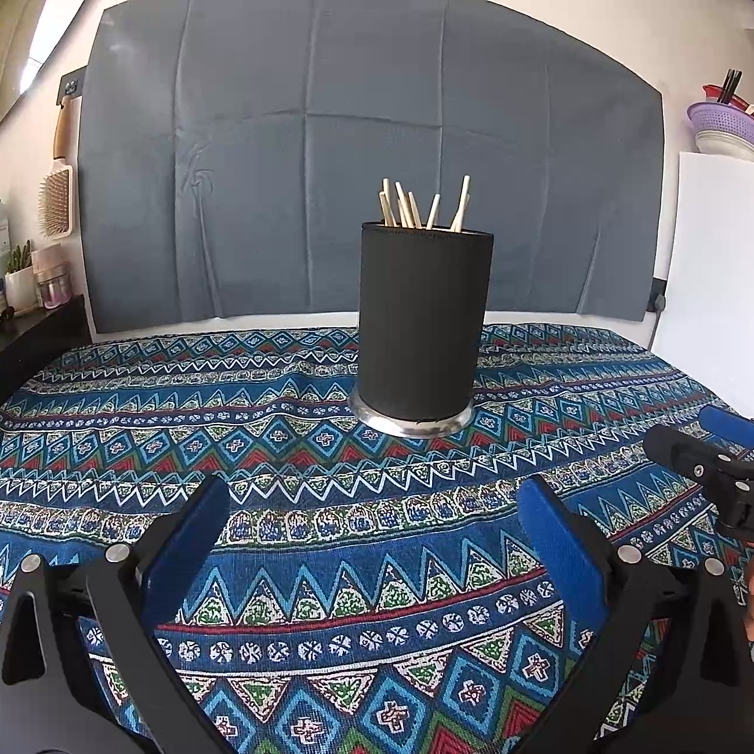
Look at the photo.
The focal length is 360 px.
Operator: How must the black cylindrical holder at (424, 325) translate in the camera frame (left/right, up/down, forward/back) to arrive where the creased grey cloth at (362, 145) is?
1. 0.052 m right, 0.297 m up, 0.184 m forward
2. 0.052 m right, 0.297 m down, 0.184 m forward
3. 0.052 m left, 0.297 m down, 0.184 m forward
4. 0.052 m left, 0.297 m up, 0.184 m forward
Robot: 4. 0.052 m left, 0.297 m up, 0.184 m forward
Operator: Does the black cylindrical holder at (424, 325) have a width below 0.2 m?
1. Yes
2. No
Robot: 1. Yes
